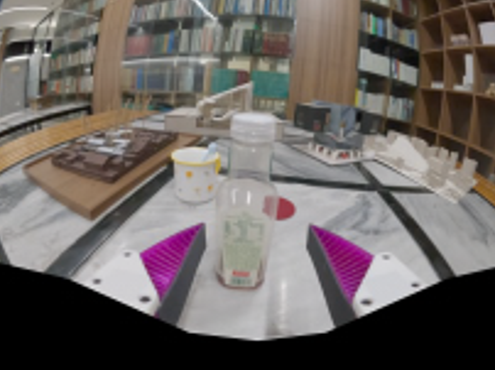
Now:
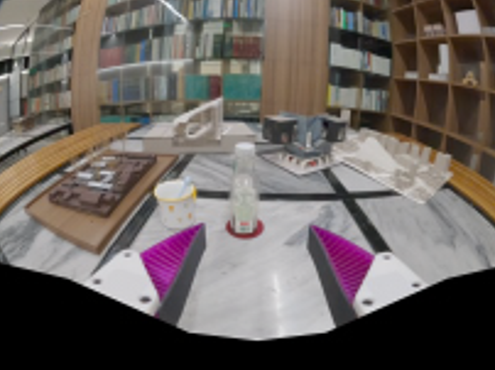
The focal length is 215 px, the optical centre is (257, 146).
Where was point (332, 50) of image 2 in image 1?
[361, 54]
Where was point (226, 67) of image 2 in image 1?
[254, 64]
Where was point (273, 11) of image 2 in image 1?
[304, 11]
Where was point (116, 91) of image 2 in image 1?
[140, 79]
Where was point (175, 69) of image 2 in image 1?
[202, 62]
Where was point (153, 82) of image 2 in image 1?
[179, 72]
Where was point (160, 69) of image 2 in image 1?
[187, 61]
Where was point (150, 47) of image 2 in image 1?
[179, 38]
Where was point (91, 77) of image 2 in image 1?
[116, 63]
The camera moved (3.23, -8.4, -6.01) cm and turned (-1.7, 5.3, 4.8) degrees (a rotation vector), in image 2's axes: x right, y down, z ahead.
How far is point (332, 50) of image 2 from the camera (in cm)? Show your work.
In image 1: (361, 54)
Lens distortion: too large to triangulate
Depth ≈ 221.6 cm
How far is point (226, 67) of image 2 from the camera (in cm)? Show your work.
In image 1: (254, 64)
Lens distortion: small
With the camera's turn undone = (254, 64) rotated by (1.7, -5.3, -4.8) degrees = (227, 57)
Shift in y = 57 − 67 = -10 px
Pixels from centre = 57 − 146 = -89 px
Depth = (focal length × move down − pixels from centre × move ahead) / shift = (215 × (-8.4) − (-89) × (-6.01)) / (-10) = (-1806 − 534.89) / (-10) = -2340.89 / (-10) = 234.1 cm
